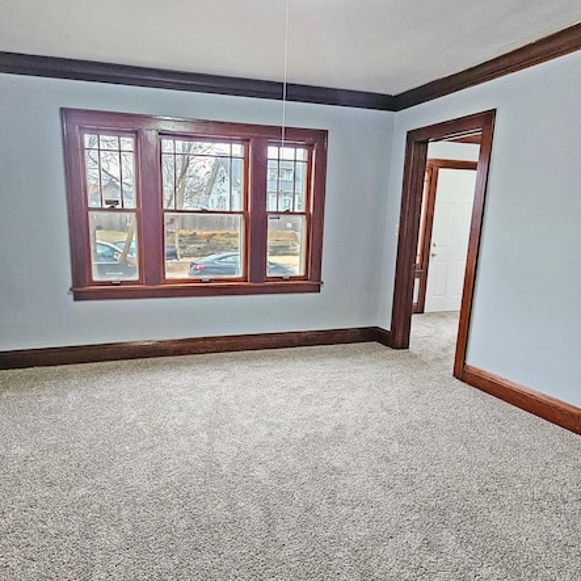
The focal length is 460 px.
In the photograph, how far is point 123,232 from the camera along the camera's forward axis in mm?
4107

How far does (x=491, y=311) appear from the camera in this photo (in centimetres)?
381

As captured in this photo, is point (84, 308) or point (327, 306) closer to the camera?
point (84, 308)

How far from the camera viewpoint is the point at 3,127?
351cm

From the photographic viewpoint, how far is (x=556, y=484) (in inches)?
97.0

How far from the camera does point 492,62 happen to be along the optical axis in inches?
147

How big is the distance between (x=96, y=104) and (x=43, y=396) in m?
2.41

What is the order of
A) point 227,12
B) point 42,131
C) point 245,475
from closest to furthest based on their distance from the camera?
1. point 245,475
2. point 227,12
3. point 42,131

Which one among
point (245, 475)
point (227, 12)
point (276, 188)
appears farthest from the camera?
point (276, 188)

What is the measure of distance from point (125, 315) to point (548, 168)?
3502 mm

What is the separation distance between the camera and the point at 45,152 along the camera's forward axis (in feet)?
12.0

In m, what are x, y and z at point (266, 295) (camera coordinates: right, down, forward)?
(-0.26, 0.06, 4.66)

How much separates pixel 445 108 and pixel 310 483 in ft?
11.3

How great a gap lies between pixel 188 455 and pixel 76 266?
2.21 m

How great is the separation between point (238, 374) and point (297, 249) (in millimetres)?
1588

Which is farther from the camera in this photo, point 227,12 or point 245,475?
point 227,12

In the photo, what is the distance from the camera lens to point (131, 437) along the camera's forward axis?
8.72 ft

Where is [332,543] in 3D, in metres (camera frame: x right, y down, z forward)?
(0.17, 1.06, 1.86)

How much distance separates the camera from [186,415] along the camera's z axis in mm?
3018

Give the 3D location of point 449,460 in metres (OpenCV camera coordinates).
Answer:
(0.88, 0.97, 2.63)

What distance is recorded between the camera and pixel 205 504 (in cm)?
207

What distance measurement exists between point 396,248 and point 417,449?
2.57 meters

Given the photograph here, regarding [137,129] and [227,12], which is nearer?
[227,12]
